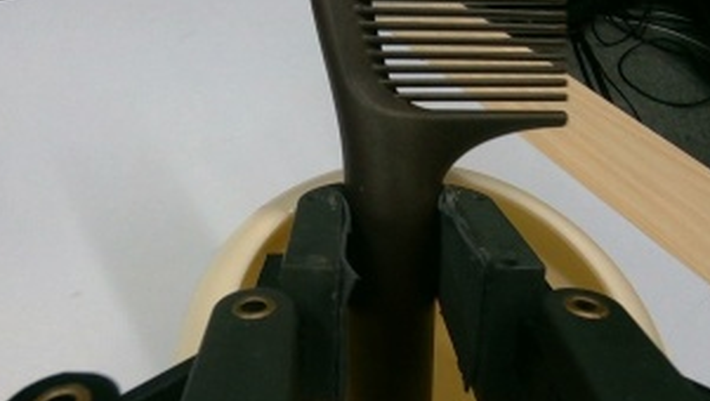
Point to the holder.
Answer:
[215, 279]

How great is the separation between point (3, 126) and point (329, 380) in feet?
0.893

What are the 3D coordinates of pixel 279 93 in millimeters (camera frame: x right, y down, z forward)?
(-44, -62, 296)

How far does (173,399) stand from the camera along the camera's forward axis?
68mm

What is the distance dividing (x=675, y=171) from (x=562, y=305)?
10.94 inches

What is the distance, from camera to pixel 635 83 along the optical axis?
1450 mm

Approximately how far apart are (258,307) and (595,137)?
292 millimetres

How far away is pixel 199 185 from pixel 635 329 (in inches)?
8.45

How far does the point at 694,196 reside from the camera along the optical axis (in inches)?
11.19

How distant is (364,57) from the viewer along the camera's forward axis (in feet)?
0.304

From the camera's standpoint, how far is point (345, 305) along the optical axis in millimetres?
79

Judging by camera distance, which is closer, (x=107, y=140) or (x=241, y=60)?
(x=107, y=140)

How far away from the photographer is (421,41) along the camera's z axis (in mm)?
92

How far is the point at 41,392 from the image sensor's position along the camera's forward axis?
58 millimetres

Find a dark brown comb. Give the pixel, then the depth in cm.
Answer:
(404,128), 9.1 cm

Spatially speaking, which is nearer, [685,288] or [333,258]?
[333,258]

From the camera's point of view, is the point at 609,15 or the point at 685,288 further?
the point at 609,15

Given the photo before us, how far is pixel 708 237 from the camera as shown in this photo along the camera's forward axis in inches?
10.47

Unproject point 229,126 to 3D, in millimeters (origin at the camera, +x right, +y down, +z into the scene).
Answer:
(-68, -40, 276)
